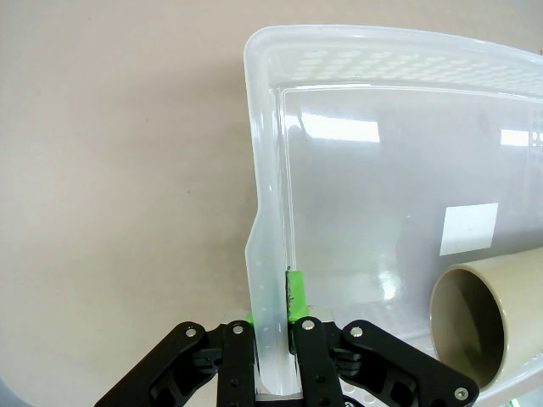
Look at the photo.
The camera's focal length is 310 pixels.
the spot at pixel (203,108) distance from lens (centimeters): 17
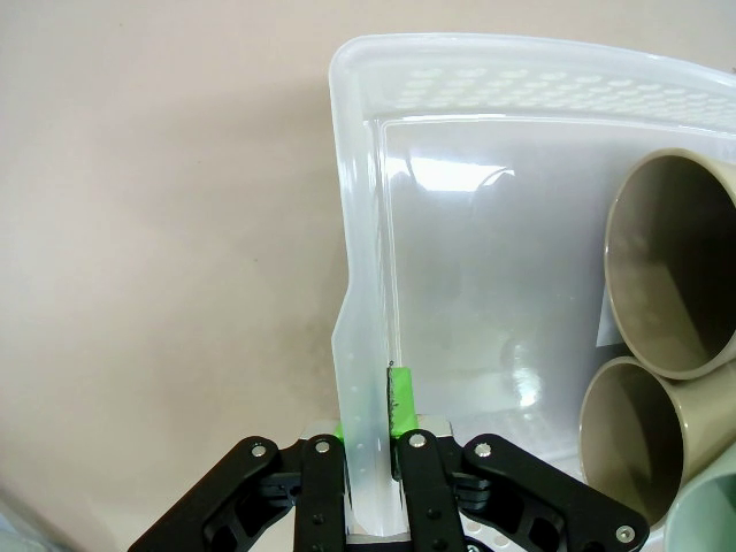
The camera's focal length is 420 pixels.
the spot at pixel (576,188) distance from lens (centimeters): 17
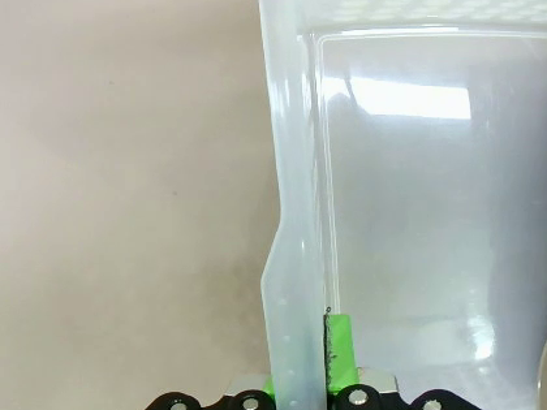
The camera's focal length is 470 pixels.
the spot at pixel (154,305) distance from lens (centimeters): 21
